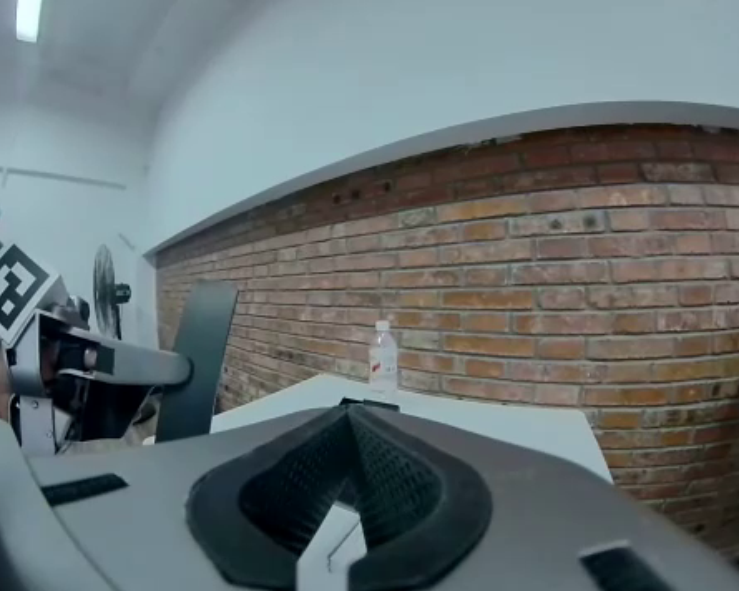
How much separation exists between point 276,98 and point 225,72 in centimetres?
81.3

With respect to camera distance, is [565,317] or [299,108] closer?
[565,317]

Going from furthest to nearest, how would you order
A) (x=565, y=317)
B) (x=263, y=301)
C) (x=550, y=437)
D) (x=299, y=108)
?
(x=263, y=301) → (x=299, y=108) → (x=565, y=317) → (x=550, y=437)

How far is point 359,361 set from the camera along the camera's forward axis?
81.7 cm

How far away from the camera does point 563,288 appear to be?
1.722 ft

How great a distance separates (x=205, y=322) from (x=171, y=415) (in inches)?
3.32

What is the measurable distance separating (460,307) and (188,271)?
70.77 inches

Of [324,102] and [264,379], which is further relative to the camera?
[264,379]

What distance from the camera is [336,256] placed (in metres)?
0.855

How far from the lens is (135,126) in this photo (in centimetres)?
172.3

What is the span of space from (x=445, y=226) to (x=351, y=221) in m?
0.318

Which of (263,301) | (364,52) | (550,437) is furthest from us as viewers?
(263,301)

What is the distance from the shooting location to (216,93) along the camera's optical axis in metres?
1.109

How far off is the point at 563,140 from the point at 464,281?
1.494ft

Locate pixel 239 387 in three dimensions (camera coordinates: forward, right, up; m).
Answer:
(1.217, -0.692, -0.508)

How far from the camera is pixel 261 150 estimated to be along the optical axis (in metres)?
0.855

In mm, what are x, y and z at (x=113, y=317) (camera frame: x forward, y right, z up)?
(1488, -2108, -214)

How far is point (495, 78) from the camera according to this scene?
0.439 metres

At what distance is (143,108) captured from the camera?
174.4 cm

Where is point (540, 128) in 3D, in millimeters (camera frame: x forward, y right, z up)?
(475, 419, 392)

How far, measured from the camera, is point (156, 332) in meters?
2.074

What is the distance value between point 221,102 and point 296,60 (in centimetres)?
65.5

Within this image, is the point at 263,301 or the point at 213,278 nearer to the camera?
the point at 263,301
